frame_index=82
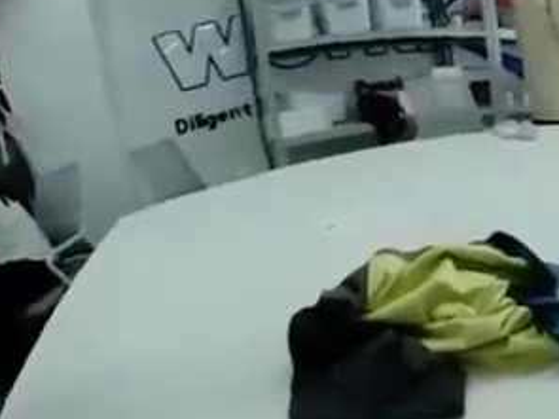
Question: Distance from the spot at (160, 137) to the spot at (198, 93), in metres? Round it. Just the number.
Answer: 0.4

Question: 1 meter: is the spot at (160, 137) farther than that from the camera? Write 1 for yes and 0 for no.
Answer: 1

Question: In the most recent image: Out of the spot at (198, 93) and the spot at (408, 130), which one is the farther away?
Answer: spot at (198, 93)

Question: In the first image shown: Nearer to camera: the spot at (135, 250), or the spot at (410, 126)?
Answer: spot at (135, 250)

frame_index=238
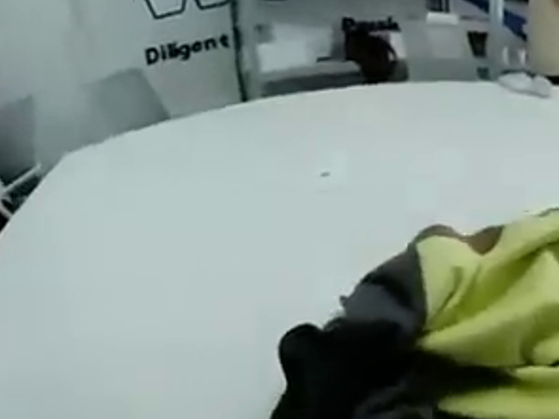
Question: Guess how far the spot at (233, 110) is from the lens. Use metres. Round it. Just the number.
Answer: 0.9

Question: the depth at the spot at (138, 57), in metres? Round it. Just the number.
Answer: 2.3

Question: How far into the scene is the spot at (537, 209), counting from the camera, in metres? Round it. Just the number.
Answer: 0.3

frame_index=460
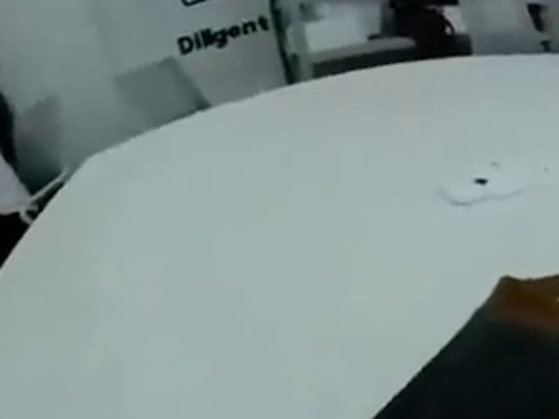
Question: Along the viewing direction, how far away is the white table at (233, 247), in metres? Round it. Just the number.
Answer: 0.3

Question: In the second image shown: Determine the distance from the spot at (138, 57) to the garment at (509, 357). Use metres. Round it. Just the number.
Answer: 2.6

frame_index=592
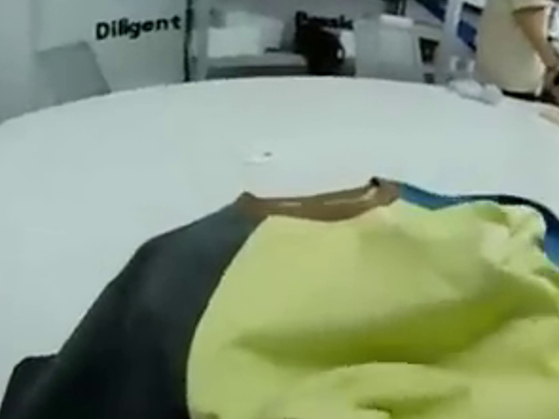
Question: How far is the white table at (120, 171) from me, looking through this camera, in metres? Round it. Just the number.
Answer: 0.4

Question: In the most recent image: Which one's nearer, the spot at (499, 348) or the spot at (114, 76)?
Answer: spot at (499, 348)

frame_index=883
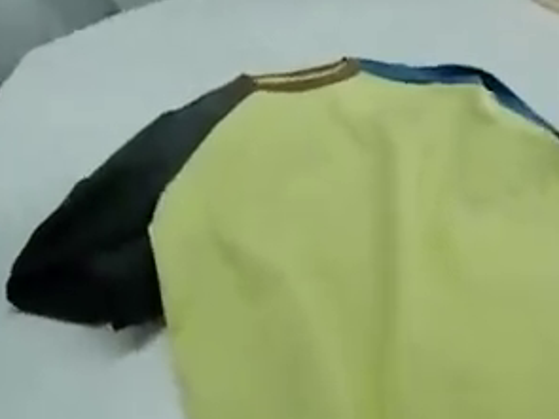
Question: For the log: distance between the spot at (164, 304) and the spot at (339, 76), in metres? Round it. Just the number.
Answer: 0.3

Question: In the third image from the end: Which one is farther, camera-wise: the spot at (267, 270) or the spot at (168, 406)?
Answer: spot at (267, 270)

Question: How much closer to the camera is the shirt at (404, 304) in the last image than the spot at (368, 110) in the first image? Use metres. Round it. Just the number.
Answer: 2.2

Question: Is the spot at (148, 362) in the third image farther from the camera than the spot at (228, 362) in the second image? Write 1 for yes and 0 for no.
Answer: 0

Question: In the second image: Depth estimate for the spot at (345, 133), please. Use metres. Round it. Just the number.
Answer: 0.6

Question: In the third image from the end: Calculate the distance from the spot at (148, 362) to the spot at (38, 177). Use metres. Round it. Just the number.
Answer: 1.7

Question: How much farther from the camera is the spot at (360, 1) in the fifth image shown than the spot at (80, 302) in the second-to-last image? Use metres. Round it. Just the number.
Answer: 0.5

